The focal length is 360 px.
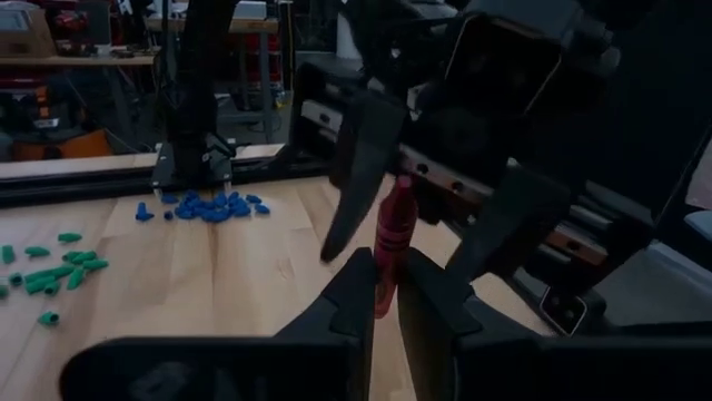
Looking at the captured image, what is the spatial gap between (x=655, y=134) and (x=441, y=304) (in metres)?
2.557

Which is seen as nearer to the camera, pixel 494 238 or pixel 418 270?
pixel 418 270

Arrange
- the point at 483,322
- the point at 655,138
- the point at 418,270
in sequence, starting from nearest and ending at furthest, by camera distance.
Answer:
the point at 483,322 → the point at 418,270 → the point at 655,138

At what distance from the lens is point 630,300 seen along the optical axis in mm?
1627

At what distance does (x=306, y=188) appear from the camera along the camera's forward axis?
2.084ft

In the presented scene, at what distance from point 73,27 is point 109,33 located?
31.0 centimetres

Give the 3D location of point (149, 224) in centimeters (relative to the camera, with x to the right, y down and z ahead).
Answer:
(-29.8, 2.9, 51.0)

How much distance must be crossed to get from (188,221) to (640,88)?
2458 mm

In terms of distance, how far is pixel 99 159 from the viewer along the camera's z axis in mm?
675

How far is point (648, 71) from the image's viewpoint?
77.16 inches

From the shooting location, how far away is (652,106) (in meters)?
1.972

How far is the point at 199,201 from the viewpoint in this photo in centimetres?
56.0

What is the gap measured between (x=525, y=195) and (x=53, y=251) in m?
0.542

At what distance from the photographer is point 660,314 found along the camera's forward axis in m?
1.559

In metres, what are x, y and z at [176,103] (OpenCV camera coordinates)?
(-0.264, -0.146, 0.520)

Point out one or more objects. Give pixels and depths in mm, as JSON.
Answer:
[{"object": "magenta-pink crayon", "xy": [391, 236], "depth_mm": 93}]

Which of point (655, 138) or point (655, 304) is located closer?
point (655, 304)

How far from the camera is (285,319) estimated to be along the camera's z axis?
1.225 ft
